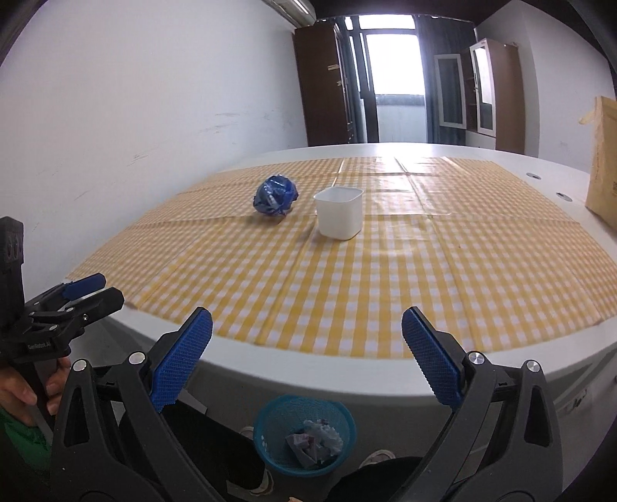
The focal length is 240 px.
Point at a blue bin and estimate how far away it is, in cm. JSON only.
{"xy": [304, 436], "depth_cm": 55.3}
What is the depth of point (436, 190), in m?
0.449
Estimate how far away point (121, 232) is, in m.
0.540
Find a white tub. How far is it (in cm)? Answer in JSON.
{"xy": [339, 211], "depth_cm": 30.5}
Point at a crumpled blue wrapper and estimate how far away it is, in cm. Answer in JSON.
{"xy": [275, 195], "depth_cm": 39.5}
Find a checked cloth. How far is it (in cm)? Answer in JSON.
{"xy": [443, 270], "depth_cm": 23.7}
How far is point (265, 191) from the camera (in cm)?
39.2
